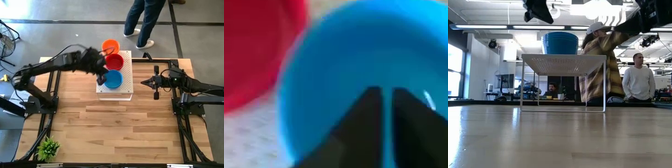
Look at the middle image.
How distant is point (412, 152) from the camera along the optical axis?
0.272 feet

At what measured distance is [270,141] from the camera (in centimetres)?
23.3

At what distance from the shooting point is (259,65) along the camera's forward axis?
0.239 meters

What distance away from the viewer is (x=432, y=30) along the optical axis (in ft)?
0.724

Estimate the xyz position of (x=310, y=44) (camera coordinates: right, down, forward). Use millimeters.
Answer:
(-14, -22, 201)

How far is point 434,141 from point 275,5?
0.650 ft

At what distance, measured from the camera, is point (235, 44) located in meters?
0.244

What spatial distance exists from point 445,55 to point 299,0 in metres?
0.100

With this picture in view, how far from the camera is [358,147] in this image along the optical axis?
69 millimetres

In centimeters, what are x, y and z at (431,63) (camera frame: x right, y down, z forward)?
(6.3, -1.4, 23.3)

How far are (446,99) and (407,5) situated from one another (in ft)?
0.223

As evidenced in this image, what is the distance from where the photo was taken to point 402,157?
9.2cm

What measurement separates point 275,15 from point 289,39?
2.4cm

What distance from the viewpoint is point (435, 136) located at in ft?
0.246

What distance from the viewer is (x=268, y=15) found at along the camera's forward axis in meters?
0.248

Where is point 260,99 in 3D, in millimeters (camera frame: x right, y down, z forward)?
(-49, 9, 241)
